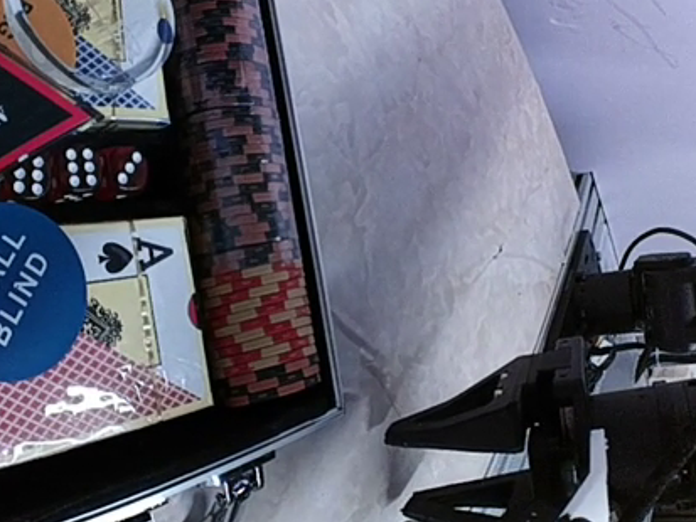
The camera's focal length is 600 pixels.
lens-to-point (304, 430) distance (meters) = 0.21
3D dist point (626, 506) to point (209, 202) (meters) = 0.21
depth of point (209, 202) (meters) = 0.20
d(point (253, 485), point (460, 187)) (meters) = 0.27
point (253, 485) distance from lens (meters) = 0.20
